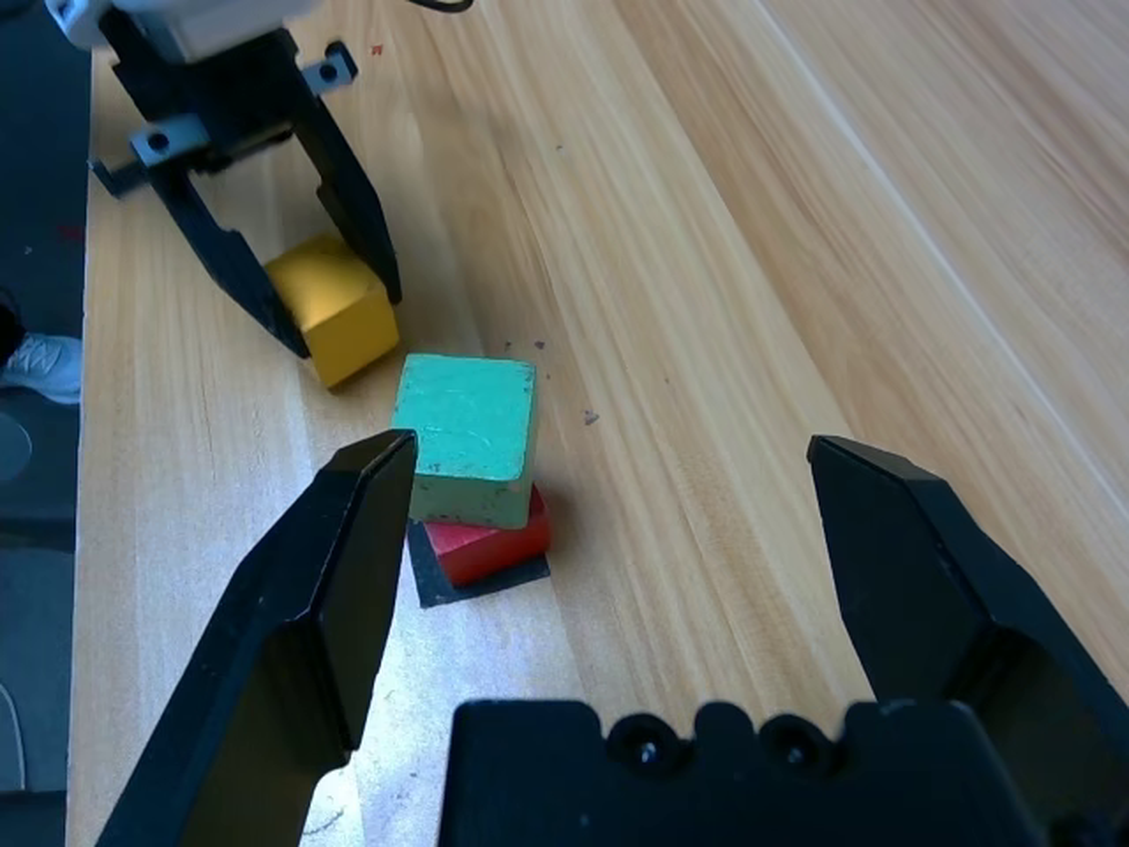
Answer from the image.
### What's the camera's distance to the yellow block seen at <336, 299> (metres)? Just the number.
0.280

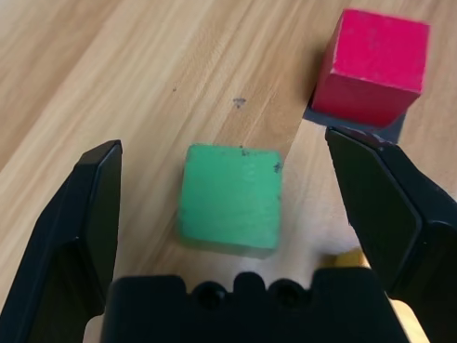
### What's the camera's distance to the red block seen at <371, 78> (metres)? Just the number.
0.164

